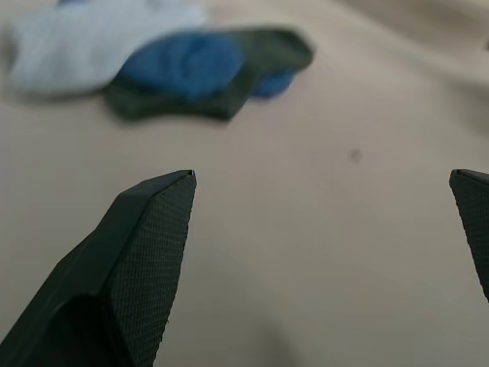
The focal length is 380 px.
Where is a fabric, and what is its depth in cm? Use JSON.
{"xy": [74, 48], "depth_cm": 24.7}
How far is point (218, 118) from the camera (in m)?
0.244
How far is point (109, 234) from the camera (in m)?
0.065
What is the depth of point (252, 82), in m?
0.268
